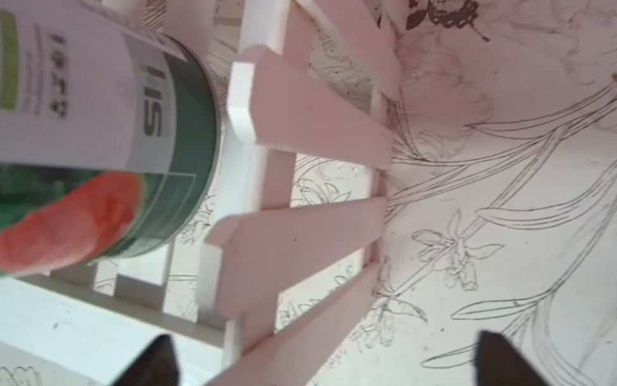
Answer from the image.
how far apart the surface at (259, 21) and the surface at (136, 221)
[A] 62 mm [B] 99 mm [C] 39 mm
[A] 62 mm
What is the direct line distance between the surface at (263, 58) and the surface at (500, 259)?
[A] 544 mm [B] 185 mm [C] 317 mm
[B] 185 mm
Tell which is farther away: the surface at (259, 21) or the surface at (77, 335).
[A] the surface at (259, 21) [B] the surface at (77, 335)
[B] the surface at (77, 335)
Tell me the distance between the camera and the surface at (263, 58).
[A] 27 mm [B] 94 mm [C] 176 mm [D] 50 mm
[B] 94 mm
If I'm looking through this camera, how far away is the surface at (199, 5)?
[A] 143 mm [B] 260 mm
[A] 143 mm
Camera distance of the surface at (500, 259)?
[A] 994 mm [B] 2074 mm [C] 228 mm [D] 477 mm
[C] 228 mm
Find the depth of the surface at (437, 56).
[A] 239 mm [B] 138 mm
[A] 239 mm
How far does the camera sit from the surface at (136, 221)?
[A] 69 mm [B] 120 mm
[B] 120 mm
